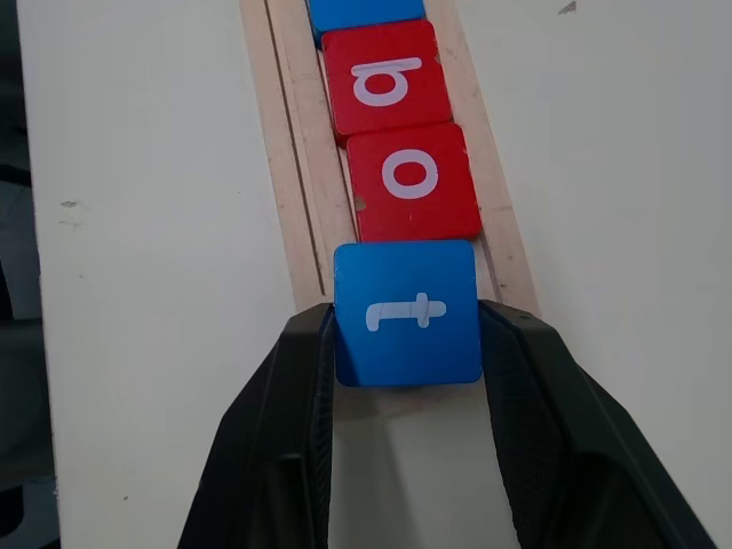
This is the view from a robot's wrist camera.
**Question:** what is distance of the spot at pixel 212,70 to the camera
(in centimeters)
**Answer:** 14.7 cm

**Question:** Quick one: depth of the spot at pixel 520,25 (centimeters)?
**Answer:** 14.9 cm

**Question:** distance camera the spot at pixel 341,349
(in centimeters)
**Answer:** 9.4 cm

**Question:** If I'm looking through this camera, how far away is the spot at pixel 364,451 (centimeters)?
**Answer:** 11.5 cm

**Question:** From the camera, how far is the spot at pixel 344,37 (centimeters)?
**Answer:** 12.0 cm

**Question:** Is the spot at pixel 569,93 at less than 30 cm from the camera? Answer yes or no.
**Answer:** Yes

